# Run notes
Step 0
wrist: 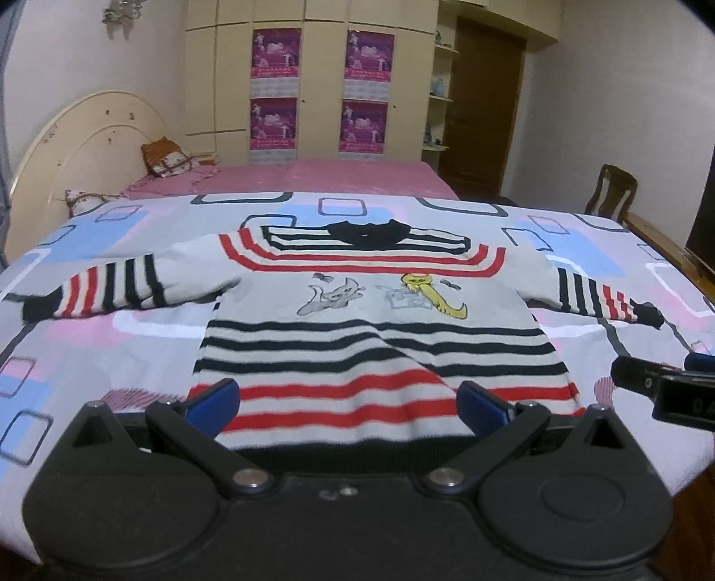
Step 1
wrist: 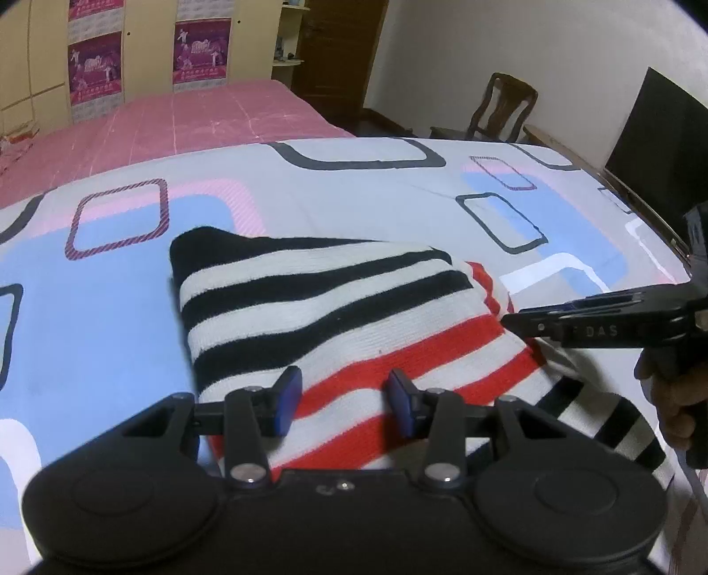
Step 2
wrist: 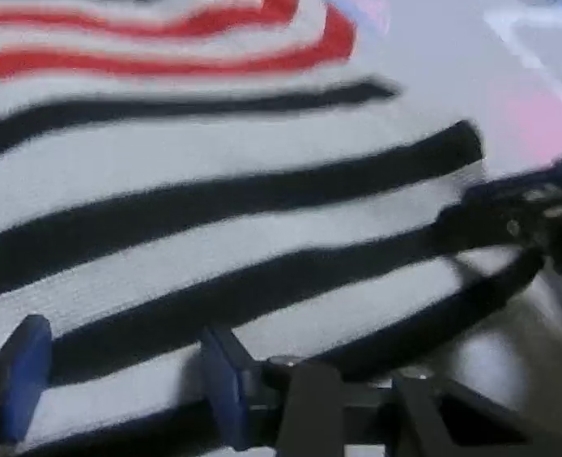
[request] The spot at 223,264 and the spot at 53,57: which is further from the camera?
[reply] My answer is the spot at 53,57.
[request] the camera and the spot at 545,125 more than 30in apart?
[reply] No.
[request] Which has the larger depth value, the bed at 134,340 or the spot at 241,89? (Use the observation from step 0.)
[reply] Probably the spot at 241,89.
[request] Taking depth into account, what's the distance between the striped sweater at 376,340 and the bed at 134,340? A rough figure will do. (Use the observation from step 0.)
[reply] Around 11in, point to point.
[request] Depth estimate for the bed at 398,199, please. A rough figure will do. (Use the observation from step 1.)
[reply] It's 13in away.
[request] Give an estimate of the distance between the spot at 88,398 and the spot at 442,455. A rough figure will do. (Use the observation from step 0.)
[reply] About 14in.
